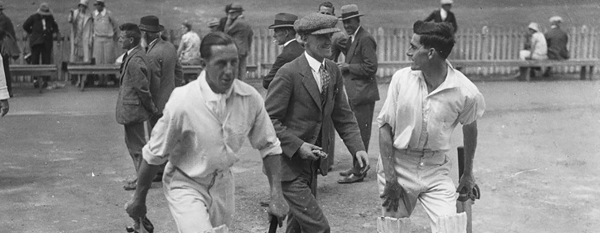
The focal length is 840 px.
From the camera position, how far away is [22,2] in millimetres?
19890

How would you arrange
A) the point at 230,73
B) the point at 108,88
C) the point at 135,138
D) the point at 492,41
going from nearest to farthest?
the point at 230,73 < the point at 135,138 < the point at 108,88 < the point at 492,41

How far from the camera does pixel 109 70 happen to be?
17268 mm

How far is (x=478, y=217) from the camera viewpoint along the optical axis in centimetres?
767

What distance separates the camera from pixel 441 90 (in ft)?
16.5

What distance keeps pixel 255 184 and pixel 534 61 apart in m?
11.5

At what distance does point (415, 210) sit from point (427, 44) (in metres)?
3.22

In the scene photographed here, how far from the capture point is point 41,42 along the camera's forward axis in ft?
59.3

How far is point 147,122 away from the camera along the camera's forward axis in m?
9.50

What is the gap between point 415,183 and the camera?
203 inches

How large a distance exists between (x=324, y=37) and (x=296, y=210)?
1163mm

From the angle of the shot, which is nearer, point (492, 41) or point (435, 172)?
point (435, 172)

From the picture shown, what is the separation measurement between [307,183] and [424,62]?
1.14 m

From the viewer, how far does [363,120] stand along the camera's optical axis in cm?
935

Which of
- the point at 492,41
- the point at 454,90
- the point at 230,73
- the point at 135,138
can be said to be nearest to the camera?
the point at 230,73

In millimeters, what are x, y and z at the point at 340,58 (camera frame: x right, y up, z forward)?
(878, 1269, 18403)

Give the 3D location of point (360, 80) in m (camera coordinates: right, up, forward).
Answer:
(0.67, 0.40, 9.27)

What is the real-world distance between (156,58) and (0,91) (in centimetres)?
156

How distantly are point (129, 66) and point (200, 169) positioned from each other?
444 cm

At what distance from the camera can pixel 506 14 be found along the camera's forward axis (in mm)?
21622

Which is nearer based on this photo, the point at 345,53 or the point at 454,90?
the point at 454,90

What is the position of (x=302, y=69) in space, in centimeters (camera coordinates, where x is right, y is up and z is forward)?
(2, 31, 555)

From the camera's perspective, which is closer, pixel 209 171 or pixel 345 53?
pixel 209 171
